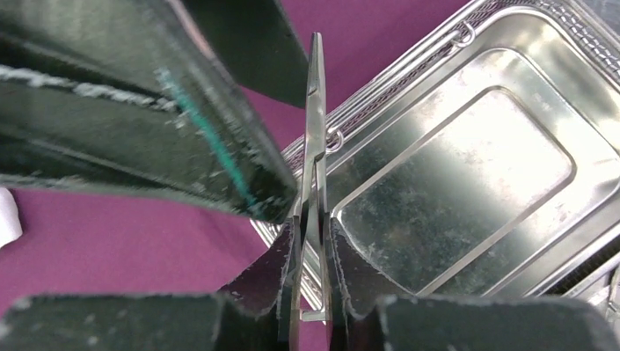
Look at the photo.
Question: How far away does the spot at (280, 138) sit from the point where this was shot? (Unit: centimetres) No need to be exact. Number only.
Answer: 32

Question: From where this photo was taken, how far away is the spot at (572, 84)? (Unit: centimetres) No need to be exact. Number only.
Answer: 27

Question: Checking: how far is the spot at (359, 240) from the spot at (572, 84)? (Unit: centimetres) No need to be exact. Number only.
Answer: 19

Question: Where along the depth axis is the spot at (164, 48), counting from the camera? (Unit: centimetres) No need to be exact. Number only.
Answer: 7

